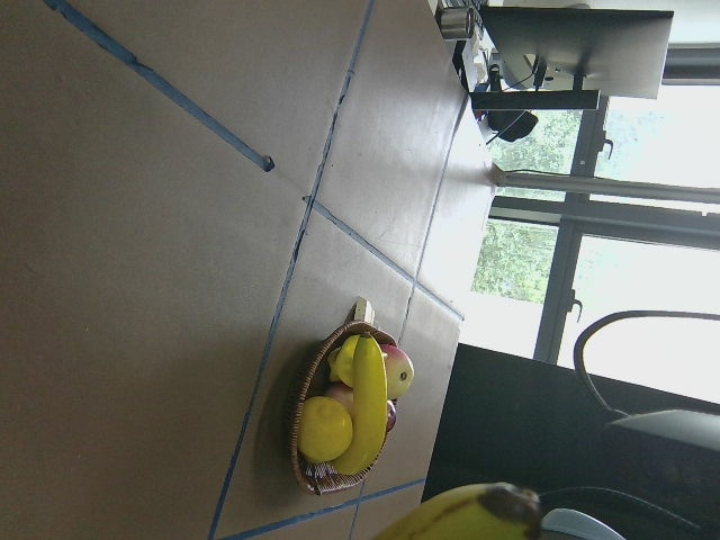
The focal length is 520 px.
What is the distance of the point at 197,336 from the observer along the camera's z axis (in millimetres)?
492

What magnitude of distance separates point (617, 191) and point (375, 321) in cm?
75.9

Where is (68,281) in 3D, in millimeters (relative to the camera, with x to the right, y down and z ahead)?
(-206, 6, 368)

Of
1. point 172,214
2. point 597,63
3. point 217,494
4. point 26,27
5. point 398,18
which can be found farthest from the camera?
point 597,63

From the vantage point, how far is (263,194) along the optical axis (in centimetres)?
54.5

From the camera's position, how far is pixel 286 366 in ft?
2.080

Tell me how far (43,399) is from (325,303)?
375 millimetres

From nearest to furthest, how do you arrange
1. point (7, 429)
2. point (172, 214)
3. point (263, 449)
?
point (7, 429) → point (172, 214) → point (263, 449)

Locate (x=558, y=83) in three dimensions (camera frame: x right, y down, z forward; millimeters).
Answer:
(457, -437, 1208)

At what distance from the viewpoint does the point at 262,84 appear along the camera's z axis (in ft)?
1.693

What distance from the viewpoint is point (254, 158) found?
1.717 feet

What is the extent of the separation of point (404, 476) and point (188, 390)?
0.727 m

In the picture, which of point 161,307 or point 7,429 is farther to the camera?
point 161,307

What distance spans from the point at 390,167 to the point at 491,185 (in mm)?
625

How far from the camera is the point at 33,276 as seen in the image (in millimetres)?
345

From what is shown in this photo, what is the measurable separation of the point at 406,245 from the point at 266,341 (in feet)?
1.294

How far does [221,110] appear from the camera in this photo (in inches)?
18.55

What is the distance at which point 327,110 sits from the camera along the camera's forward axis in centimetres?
62.5

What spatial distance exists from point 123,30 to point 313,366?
38.6 centimetres

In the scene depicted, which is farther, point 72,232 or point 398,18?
point 398,18

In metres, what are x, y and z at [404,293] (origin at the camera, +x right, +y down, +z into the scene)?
(0.079, 0.036, 0.939)

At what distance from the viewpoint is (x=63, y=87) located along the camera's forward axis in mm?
343

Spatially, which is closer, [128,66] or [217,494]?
[128,66]
